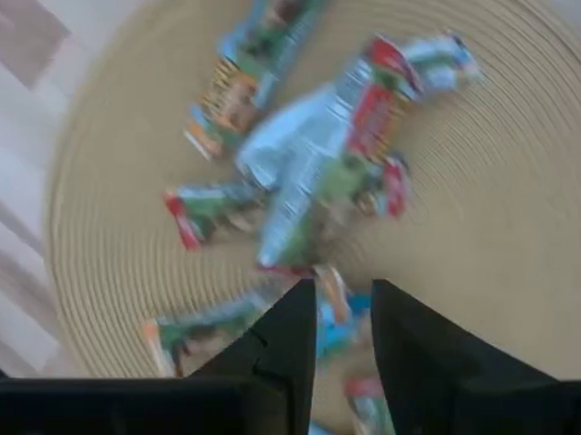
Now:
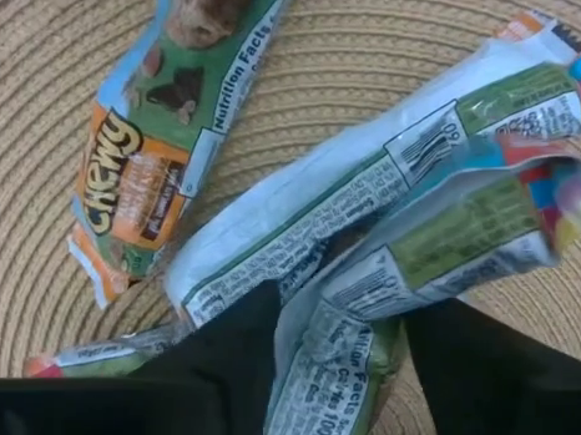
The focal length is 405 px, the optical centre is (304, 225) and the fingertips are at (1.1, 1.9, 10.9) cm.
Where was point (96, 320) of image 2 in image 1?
[204, 165]
